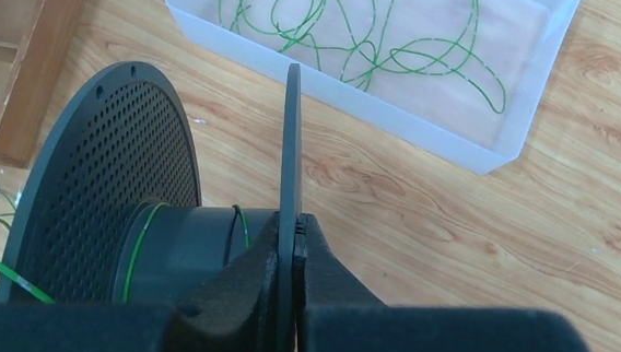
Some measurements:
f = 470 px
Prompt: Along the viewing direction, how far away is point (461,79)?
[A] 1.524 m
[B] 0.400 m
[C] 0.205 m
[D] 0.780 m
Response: [B]

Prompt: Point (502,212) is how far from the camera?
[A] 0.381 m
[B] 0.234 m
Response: [A]

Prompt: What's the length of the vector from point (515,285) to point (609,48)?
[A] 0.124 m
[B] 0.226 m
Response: [B]

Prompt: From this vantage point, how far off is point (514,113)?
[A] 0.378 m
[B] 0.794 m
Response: [A]

